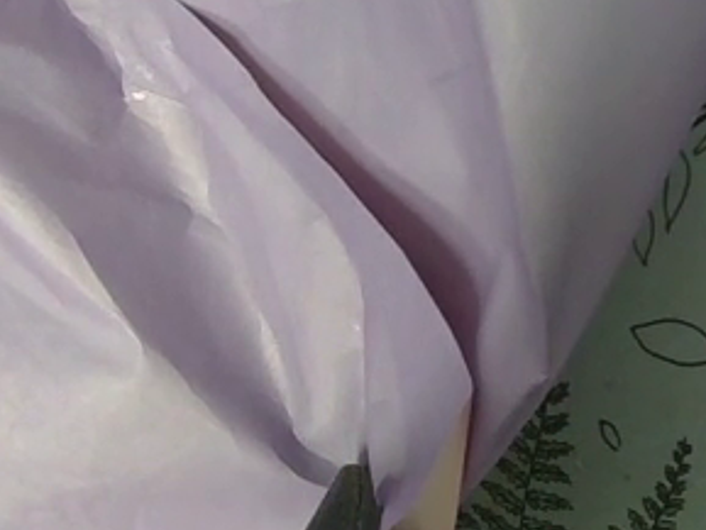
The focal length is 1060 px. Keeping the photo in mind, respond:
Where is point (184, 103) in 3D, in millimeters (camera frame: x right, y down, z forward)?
(-25, -24, 161)

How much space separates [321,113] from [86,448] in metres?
0.071

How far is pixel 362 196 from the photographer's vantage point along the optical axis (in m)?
0.143

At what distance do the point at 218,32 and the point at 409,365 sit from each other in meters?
0.057

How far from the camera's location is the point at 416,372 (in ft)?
0.437

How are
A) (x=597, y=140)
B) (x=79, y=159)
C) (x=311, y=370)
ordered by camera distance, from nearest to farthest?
(x=597, y=140) < (x=311, y=370) < (x=79, y=159)

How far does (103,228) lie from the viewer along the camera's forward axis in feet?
0.554

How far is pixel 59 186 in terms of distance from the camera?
172mm

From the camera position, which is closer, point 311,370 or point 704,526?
point 704,526

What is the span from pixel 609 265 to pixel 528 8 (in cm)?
3.1

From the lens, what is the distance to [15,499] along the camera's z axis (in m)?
0.189

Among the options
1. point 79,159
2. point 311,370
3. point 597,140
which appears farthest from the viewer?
point 79,159

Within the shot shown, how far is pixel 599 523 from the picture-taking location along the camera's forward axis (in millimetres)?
133

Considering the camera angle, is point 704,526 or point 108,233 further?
point 108,233

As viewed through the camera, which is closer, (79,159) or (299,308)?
(299,308)

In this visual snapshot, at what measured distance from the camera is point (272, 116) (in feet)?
0.492

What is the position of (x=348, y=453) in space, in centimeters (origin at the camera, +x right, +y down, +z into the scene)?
(-0.1, 2.6, 14.6)

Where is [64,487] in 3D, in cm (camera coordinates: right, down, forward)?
(-5.0, 3.8, 18.1)

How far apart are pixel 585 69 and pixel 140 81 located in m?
0.074

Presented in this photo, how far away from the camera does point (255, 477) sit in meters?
0.158

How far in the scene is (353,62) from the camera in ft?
0.467
